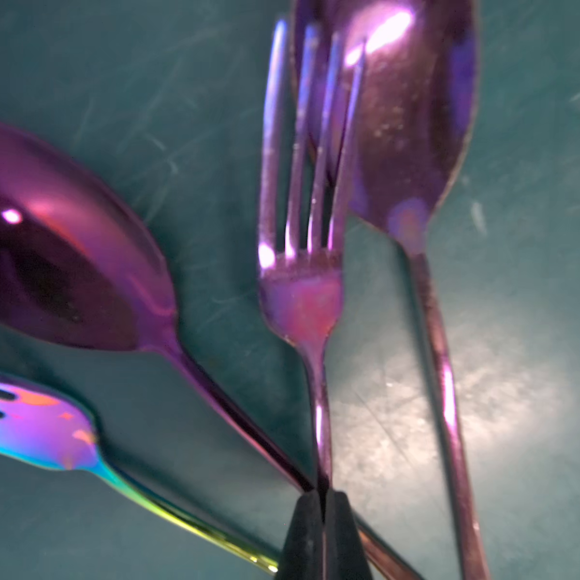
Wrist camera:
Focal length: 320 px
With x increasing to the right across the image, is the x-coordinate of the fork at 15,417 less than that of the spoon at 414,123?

Yes

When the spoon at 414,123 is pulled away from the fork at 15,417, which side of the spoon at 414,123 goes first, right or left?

Right

